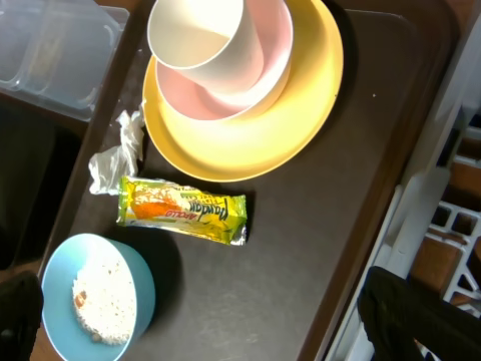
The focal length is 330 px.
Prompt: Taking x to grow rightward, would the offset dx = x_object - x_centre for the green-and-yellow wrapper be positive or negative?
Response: negative

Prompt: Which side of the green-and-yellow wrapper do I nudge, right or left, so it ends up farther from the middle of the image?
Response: right

